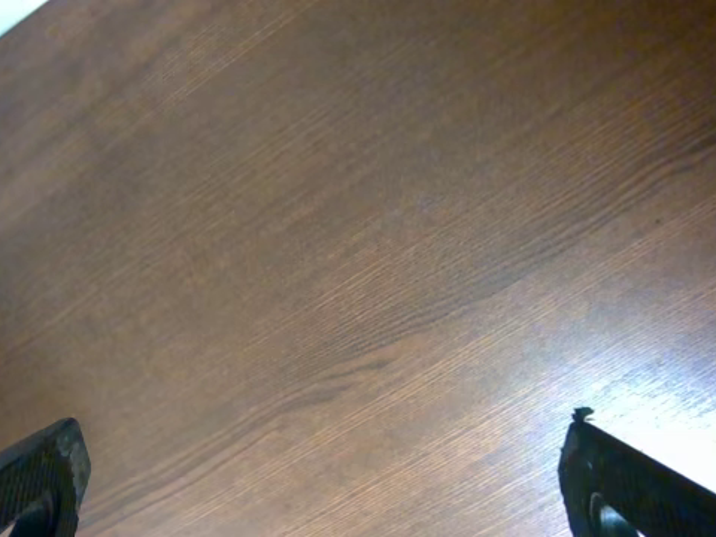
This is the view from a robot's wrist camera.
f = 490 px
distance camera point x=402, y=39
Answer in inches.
15.2 in
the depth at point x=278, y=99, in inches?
15.4 in
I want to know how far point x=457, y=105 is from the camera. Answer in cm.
38.2 cm
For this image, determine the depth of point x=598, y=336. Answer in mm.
371 mm
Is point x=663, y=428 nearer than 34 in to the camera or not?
yes
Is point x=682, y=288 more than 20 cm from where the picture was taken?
yes
